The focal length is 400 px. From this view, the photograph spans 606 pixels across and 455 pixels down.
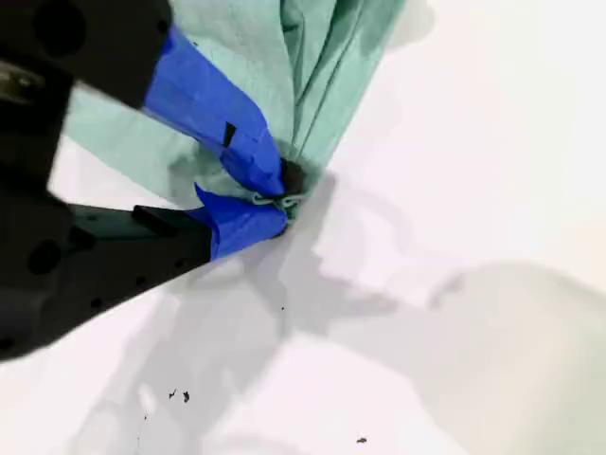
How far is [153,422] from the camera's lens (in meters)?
0.191
